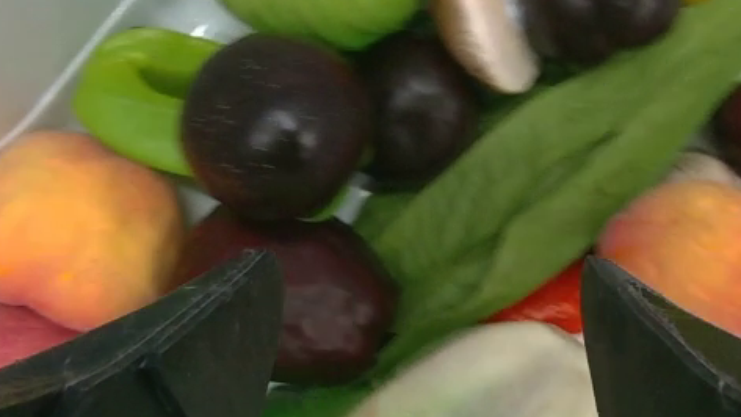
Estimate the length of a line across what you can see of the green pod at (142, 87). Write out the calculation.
Actual span ≈ 5.2 cm
Opposite edges: (127, 156), (156, 28)
Span in pixels = √((156 − 127)² + (156 − 28)²) = 131 px
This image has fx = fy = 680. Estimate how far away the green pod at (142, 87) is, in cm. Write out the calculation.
Distance = focal length × actual span ÷ span in pixels = 680 × 5.2 ÷ 131 = 27.0 cm
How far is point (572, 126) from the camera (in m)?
0.280
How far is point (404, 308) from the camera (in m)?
0.287
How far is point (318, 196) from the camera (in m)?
0.230
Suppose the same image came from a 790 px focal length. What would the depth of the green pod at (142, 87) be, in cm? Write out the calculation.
Distance = focal length × actual span ÷ span in pixels = 790 × 5.2 ÷ 131 = 31.4 cm
